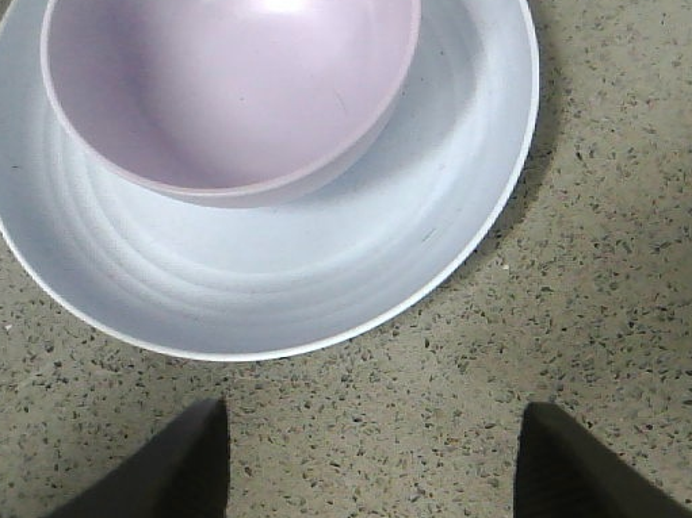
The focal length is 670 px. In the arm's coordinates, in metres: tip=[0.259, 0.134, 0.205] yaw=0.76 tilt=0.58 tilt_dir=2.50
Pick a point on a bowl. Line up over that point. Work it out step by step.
Bowl: at (225, 93)
Where the gripper would land: (407, 432)
Offset right in the image ≈ -0.079 m
Offset up in the image ≈ 0.139 m
Image right, in the arm's axes = (cos(yaw), sin(yaw)) = (cos(0.76), sin(0.76)) = (0.725, 0.689)
Image up, in the arm's axes = (-sin(yaw), cos(yaw)) = (-0.689, 0.725)
Move = offset right × image right + offset up × image up = -0.079 × (0.725, 0.689) + 0.139 × (-0.689, 0.725) = (-0.153, 0.046) m
New position = tip + move = (0.259, 0.134) + (-0.153, 0.046) = (0.106, 0.180) m
Distance to move = √((-0.153)² + 0.046²) = 0.160 m
Lined up already (within 0.02 m)? 0.160 ≥ 0.02, so no
